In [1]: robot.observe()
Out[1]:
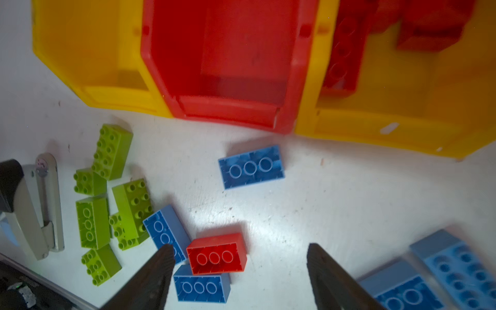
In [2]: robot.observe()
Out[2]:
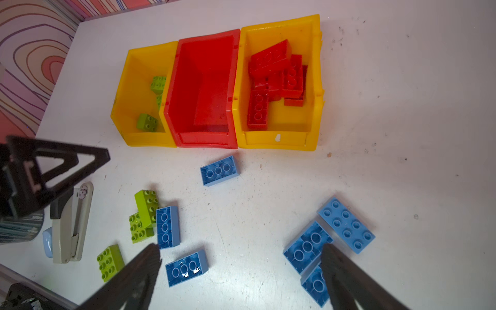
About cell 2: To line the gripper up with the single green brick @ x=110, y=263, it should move 23.3 cm left and 22.4 cm down.
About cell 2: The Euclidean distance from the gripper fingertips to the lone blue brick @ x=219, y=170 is 21.9 cm.
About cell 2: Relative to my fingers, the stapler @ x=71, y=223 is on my left.
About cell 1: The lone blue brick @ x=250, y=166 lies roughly 9.3 cm from the fingertips.
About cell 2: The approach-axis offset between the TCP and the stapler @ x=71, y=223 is 20.5 cm.
